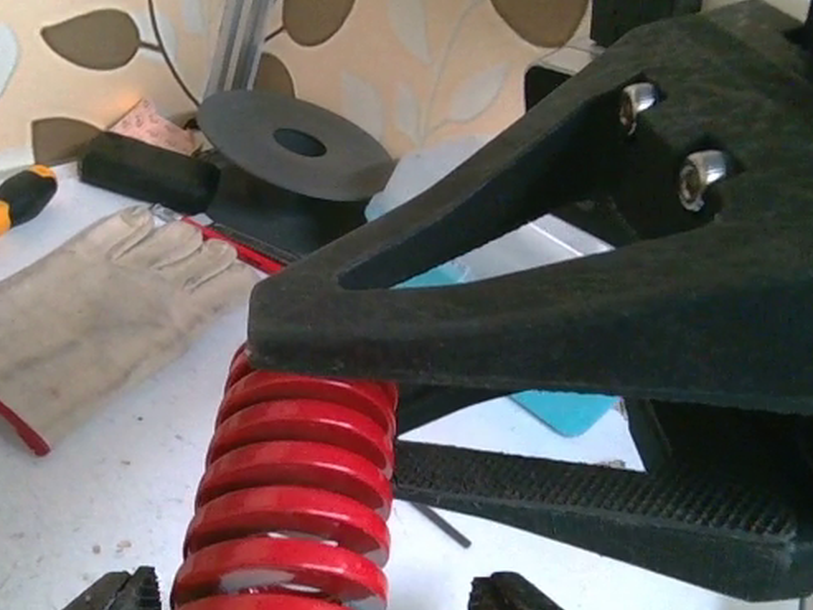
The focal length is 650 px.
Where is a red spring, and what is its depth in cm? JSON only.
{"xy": [279, 594], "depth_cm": 8.0}
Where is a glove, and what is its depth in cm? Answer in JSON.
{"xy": [96, 317], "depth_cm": 43.6}
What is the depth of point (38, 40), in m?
0.513
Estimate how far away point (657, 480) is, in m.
0.092
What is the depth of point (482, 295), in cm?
7.5
